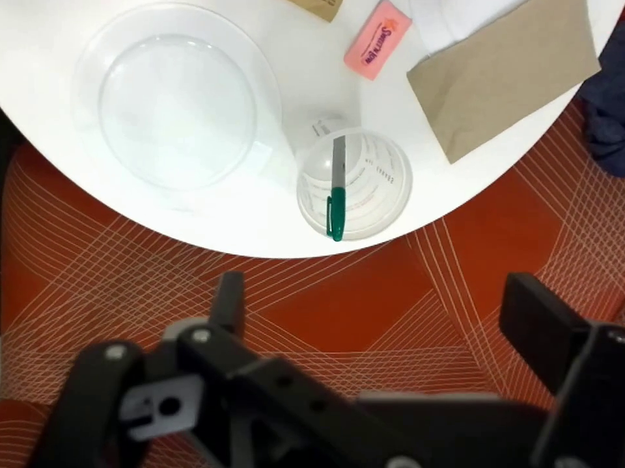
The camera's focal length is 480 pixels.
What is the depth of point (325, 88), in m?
0.453
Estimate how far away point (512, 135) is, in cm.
50.1
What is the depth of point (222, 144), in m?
0.460
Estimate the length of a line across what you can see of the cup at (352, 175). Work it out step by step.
Real size ≈ 12.3 cm
Edges: (342, 117), (363, 239)
Size in pixels = sqrt((363 - 342)^2 + (239 - 117)^2) = 124 px
